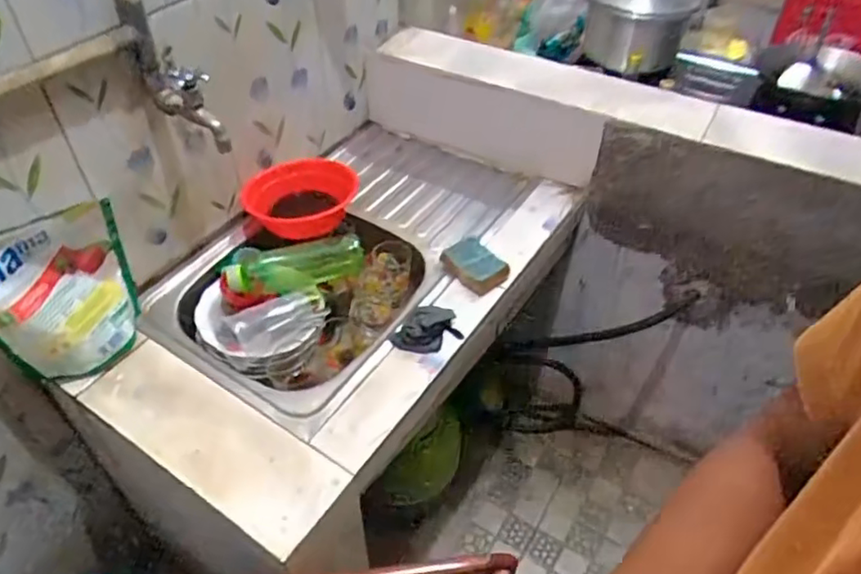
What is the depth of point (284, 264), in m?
1.01
